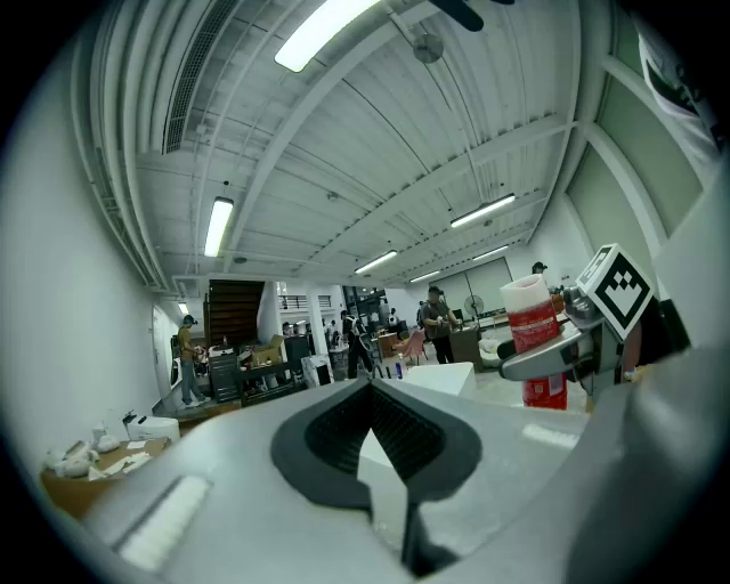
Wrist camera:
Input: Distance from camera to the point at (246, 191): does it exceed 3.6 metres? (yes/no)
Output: No
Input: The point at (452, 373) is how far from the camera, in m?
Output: 1.52 metres
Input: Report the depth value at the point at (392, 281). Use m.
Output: 5.24 metres
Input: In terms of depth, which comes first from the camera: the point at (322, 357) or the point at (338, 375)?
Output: The point at (322, 357)
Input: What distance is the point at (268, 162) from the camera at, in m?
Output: 1.17 metres
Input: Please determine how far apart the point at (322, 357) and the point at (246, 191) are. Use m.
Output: 3.12 metres
